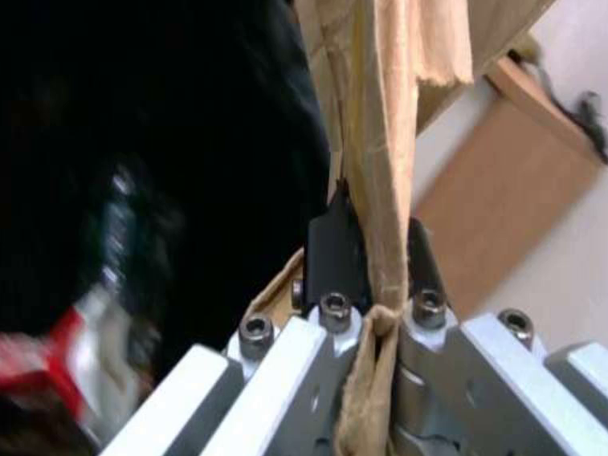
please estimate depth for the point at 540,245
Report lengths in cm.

Its depth is about 61.7cm.

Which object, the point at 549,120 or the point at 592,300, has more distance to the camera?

That would be the point at 592,300.

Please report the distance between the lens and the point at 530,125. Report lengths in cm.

I'd estimate 41.0cm.

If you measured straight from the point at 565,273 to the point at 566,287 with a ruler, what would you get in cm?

Approximately 1.6cm.

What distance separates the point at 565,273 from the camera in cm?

Depth: 58.5cm.

